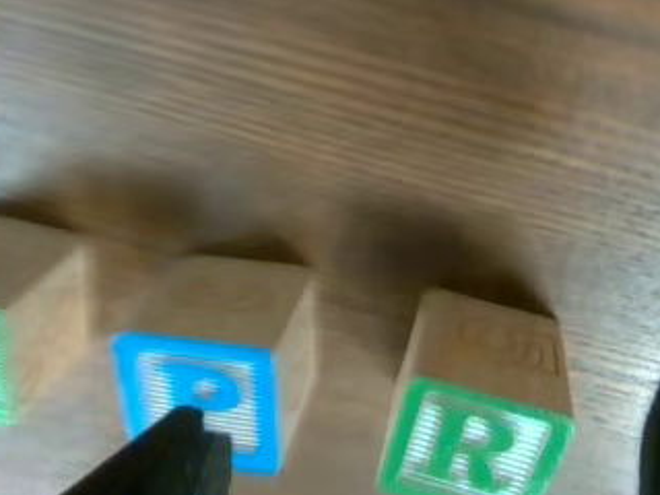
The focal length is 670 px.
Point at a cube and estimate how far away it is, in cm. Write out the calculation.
Location: (481, 427)
Edge pixels: (396, 388), (569, 434)
Span in pixels = √((569 − 396)² + (434 − 388)²) = 179 px
Physical span ≈ 3.1 cm
Depth = focal length × physical span / span in pixels = 670 × 3.1 / 179 = 11.6 cm
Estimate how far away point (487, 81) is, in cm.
12.4
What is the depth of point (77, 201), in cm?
14.7
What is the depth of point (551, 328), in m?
0.138
